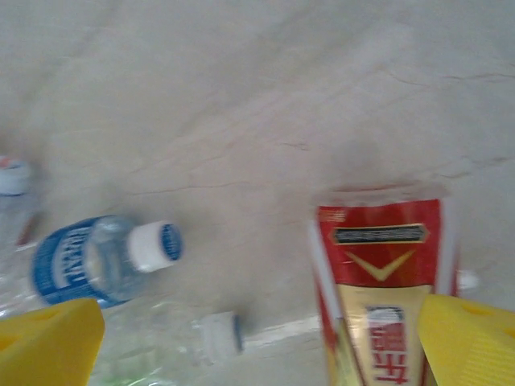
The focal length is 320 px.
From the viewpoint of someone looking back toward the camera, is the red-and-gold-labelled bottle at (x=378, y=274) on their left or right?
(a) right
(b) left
(b) left
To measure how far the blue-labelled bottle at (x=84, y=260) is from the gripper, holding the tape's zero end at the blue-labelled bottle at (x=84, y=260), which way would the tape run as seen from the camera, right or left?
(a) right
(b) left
(a) right
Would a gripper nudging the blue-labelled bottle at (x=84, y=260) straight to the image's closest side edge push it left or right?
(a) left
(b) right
(a) left
